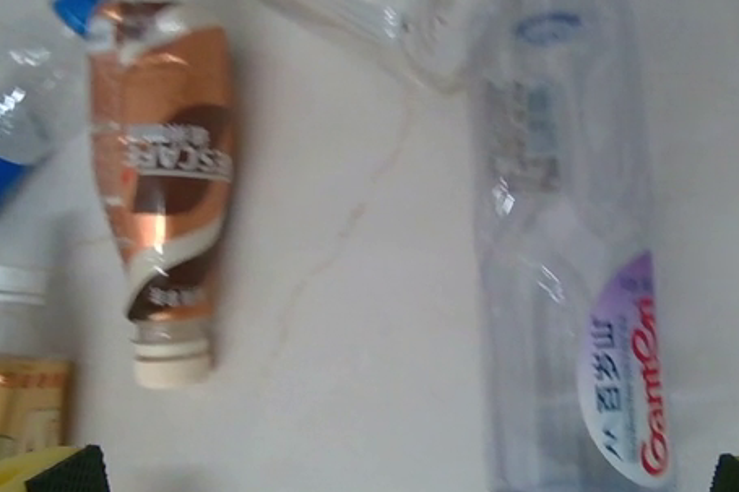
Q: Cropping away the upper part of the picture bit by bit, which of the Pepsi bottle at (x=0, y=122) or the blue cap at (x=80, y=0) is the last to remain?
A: the Pepsi bottle
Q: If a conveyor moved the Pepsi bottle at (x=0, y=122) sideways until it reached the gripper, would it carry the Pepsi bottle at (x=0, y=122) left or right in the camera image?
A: right
